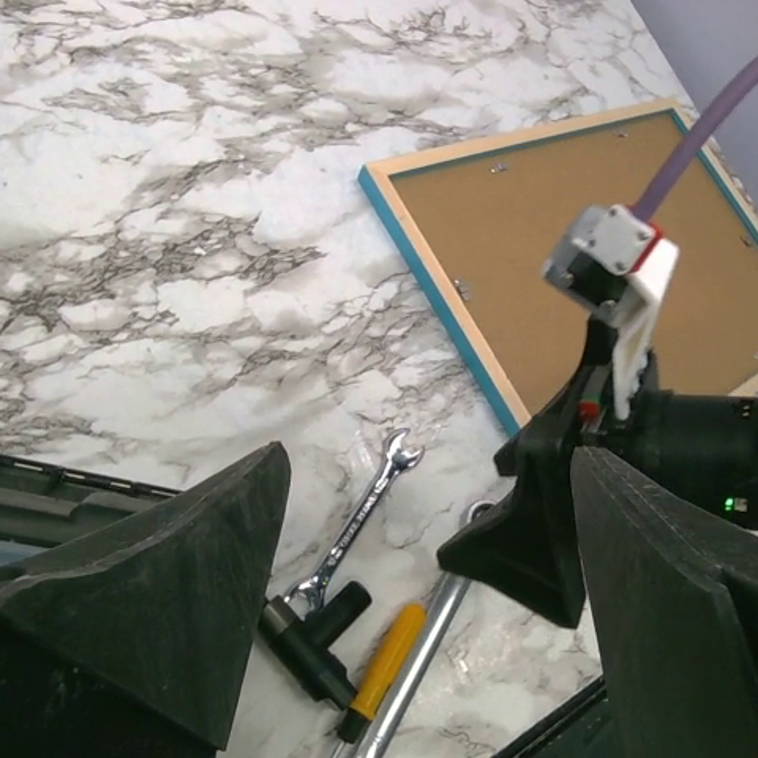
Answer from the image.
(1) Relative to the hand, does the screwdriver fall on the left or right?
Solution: left
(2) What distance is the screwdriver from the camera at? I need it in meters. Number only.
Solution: 0.394
